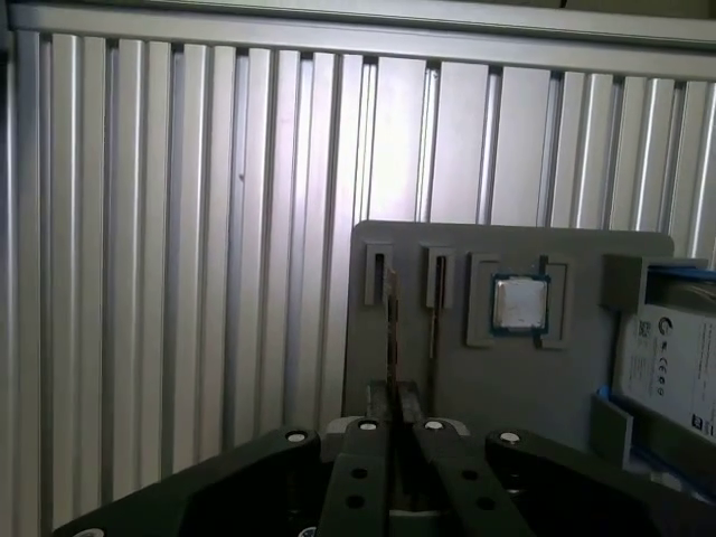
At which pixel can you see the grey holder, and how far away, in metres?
(537, 392), 0.283 metres

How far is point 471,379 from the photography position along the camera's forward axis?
0.923 feet

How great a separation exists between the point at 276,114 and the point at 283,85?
1.8cm

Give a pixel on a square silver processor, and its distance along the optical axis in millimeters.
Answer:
(520,305), 266 millimeters

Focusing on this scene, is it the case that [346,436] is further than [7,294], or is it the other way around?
[7,294]

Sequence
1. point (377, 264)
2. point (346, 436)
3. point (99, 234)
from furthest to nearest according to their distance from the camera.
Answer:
1. point (99, 234)
2. point (377, 264)
3. point (346, 436)

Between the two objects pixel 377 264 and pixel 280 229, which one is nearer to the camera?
pixel 377 264

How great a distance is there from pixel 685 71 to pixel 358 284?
0.25 meters

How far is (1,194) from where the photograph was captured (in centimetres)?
27.5

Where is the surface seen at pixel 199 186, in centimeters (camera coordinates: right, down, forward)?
(-10.0, -5.5, 27.7)

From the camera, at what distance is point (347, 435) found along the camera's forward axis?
110 mm

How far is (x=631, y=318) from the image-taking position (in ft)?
0.86

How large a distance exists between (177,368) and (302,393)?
0.08 meters

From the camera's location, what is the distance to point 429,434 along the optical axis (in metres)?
0.11

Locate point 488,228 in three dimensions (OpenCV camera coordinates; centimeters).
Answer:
(8.0, -2.8, 27.4)

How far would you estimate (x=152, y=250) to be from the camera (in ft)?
0.92

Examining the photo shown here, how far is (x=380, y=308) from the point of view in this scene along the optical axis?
0.901 ft

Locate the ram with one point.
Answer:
[392,329]

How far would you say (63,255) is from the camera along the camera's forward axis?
0.916 feet

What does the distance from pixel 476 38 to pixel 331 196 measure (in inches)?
5.28
